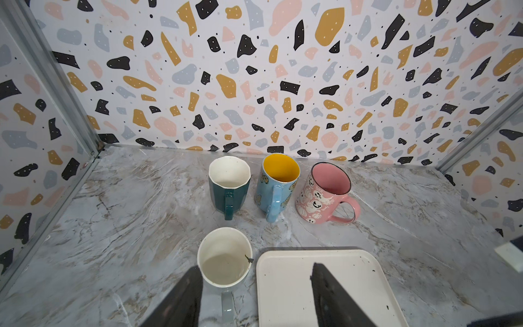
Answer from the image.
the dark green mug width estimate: 7.5 cm
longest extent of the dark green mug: 11.7 cm
